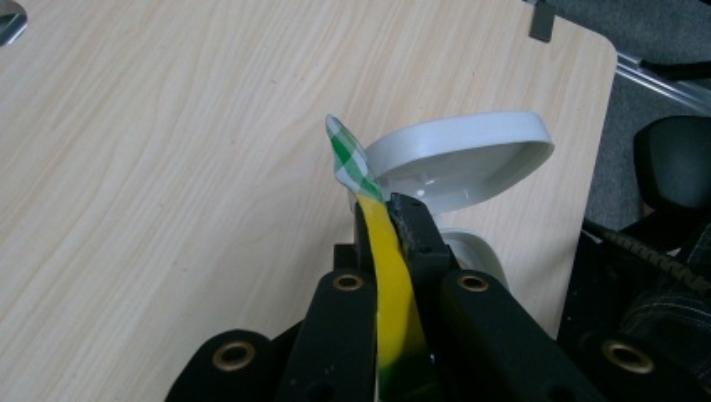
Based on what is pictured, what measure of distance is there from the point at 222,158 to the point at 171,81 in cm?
8.2

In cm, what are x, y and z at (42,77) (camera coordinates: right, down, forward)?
(-25.2, -9.9, 29.1)

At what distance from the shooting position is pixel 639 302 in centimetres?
23.5

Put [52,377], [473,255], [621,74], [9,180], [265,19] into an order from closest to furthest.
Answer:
[473,255] < [52,377] < [9,180] < [265,19] < [621,74]

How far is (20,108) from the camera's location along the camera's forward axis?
28.2cm

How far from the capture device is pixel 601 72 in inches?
14.06

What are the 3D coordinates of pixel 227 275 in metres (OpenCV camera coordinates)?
(-0.094, 0.054, 0.265)

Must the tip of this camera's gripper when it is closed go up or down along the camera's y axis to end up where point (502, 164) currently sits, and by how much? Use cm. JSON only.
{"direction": "up", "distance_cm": 2.3}

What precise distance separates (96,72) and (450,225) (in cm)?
31.6

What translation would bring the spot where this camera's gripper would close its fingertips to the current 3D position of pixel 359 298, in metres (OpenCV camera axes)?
(-0.009, 0.010, -0.047)

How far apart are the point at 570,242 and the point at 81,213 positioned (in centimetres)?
38.6

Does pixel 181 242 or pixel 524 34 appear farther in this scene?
pixel 524 34

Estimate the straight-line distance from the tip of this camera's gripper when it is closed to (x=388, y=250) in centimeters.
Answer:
2.8

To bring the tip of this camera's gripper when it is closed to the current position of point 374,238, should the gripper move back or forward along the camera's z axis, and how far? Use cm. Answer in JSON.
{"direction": "back", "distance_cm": 2.6}

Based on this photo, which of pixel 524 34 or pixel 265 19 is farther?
pixel 524 34

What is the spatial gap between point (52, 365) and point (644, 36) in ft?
5.622

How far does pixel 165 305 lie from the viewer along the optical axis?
25.5 cm

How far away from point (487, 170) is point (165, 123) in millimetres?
254

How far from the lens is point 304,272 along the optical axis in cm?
27.2

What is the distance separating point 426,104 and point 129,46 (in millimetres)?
259

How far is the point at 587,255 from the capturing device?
1.286 ft

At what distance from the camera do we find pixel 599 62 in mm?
360

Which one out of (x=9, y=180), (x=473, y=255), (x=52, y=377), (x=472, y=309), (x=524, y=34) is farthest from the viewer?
(x=524, y=34)

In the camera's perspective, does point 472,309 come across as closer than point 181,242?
Yes

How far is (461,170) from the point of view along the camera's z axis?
154 millimetres

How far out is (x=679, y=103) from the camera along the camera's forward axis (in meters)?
1.186

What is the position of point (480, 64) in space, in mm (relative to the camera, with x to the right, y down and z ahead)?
(118, -129, 343)
